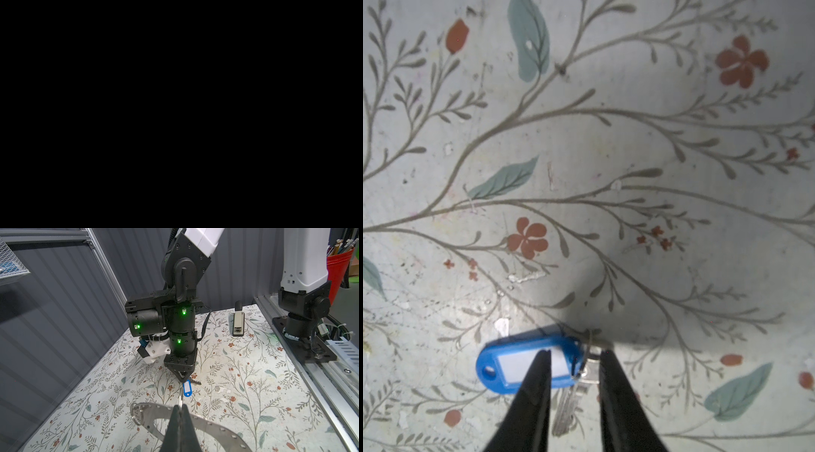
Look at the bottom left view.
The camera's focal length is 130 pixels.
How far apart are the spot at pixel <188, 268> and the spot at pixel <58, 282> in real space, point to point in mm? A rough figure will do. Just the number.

582

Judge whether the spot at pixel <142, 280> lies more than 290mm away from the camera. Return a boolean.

true

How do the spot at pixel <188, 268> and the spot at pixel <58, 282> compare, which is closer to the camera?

spot at pixel <188, 268>

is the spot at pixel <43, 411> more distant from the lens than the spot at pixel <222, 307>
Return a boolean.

false

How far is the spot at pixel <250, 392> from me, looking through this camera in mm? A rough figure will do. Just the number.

289

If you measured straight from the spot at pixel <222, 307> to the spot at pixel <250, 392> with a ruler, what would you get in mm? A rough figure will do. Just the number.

492

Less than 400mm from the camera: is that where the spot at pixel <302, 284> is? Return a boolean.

true

